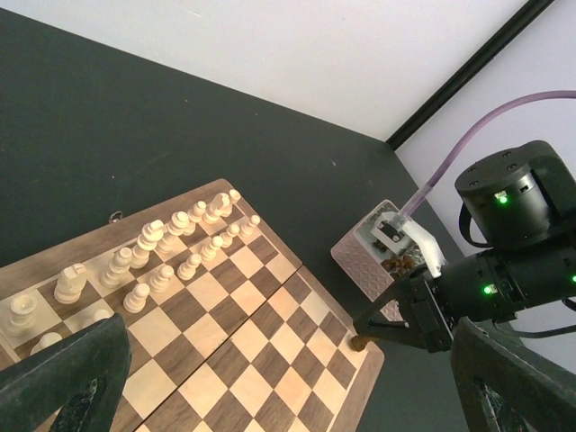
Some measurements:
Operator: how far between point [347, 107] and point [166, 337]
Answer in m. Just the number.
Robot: 0.704
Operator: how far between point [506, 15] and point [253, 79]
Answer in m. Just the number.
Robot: 0.580
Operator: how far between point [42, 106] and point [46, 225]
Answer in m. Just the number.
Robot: 0.155
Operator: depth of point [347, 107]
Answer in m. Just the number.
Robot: 0.835
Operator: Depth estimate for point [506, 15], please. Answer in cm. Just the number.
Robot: 76.5
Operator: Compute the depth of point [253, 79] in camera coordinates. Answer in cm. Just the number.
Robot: 67.7
